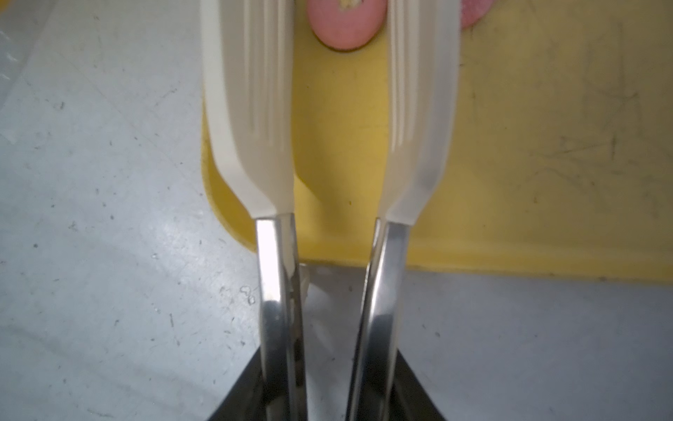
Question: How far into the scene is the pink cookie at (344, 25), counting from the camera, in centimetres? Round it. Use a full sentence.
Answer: Seen from the camera, the pink cookie at (344, 25) lies at a depth of 9 centimetres.

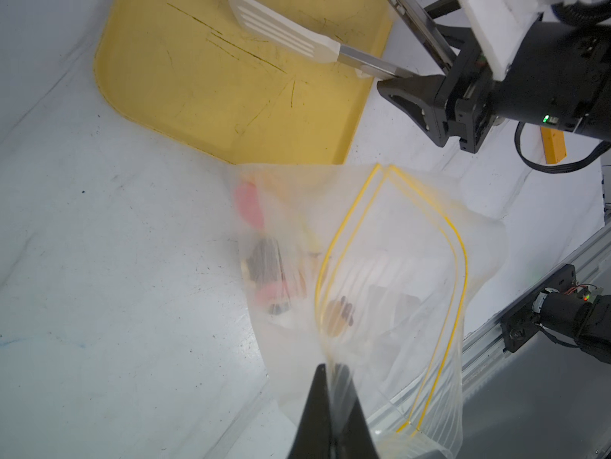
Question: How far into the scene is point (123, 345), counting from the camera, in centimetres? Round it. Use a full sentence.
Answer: Seen from the camera, point (123, 345) lies at a depth of 25 centimetres.

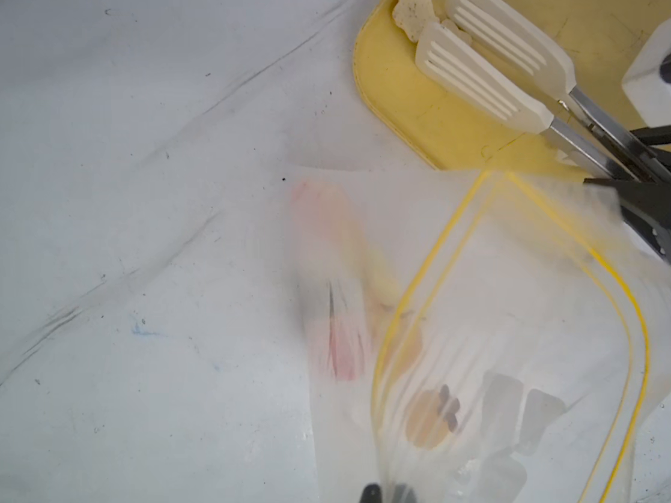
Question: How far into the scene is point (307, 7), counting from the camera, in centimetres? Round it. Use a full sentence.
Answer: Seen from the camera, point (307, 7) lies at a depth of 25 centimetres.

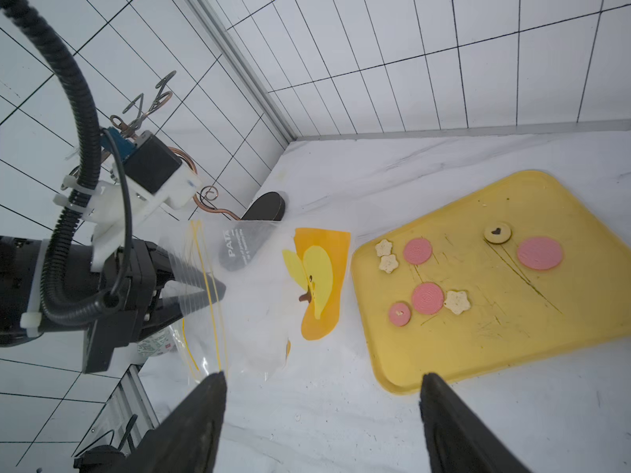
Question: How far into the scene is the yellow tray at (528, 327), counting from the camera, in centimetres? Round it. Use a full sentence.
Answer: Seen from the camera, the yellow tray at (528, 327) lies at a depth of 29 centimetres.

